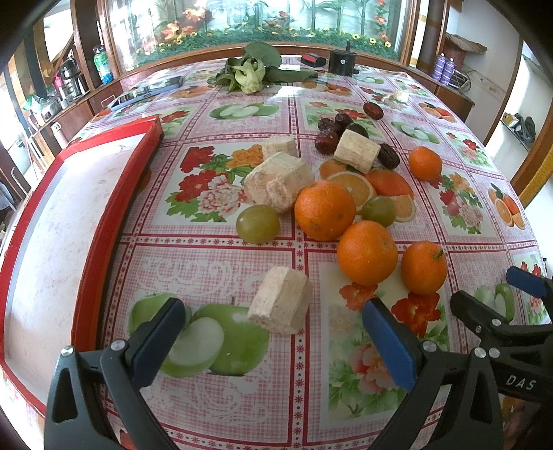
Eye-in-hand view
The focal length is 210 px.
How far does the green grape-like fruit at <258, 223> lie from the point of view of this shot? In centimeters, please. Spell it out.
twelve centimetres
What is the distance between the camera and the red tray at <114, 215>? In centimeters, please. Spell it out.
twelve centimetres
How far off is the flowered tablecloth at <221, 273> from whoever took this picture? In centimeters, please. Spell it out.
twelve centimetres
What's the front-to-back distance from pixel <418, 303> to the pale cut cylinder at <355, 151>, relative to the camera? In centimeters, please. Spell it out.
four centimetres
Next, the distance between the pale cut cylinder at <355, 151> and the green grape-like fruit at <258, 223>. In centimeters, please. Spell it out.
ten centimetres
